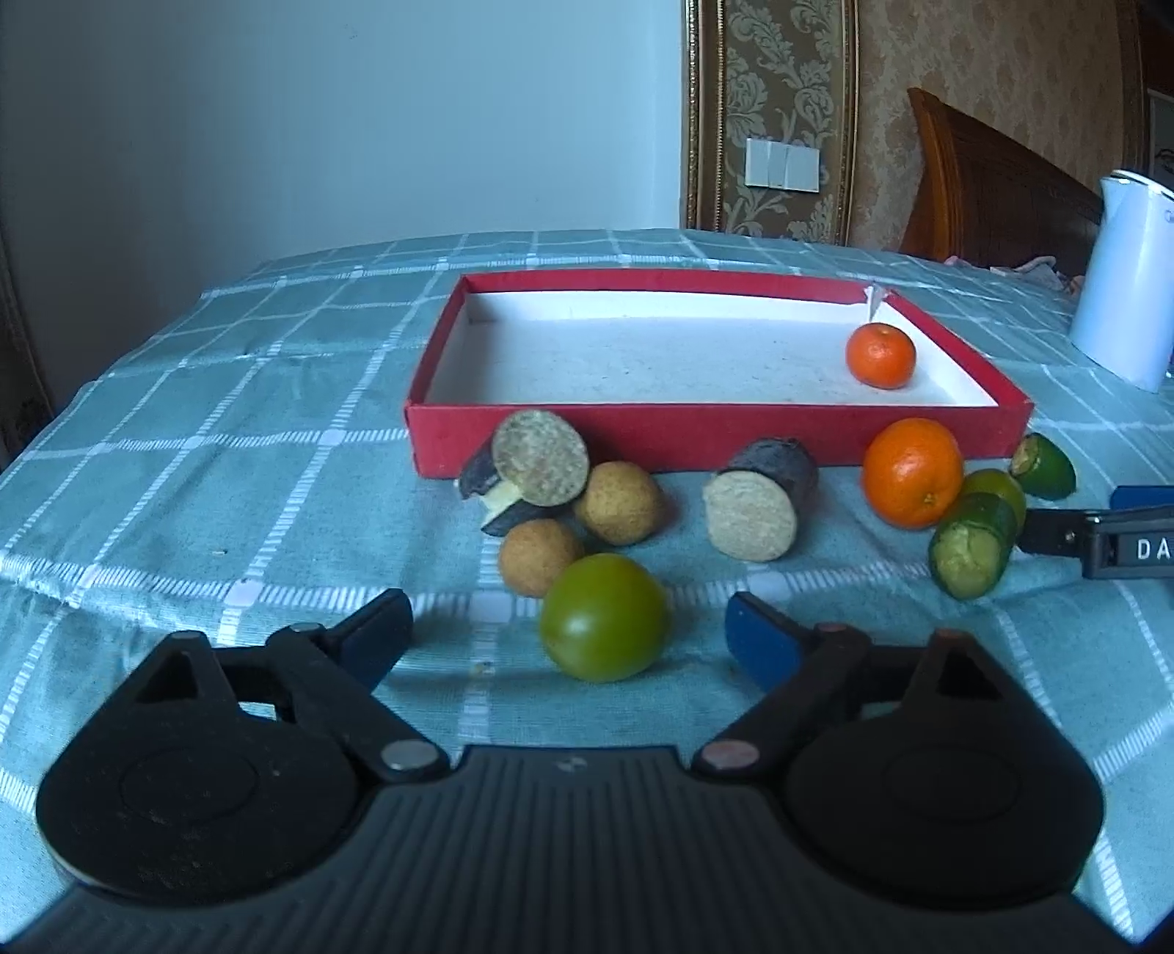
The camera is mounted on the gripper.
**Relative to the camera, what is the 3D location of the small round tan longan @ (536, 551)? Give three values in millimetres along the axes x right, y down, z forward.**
-10, 25, 159

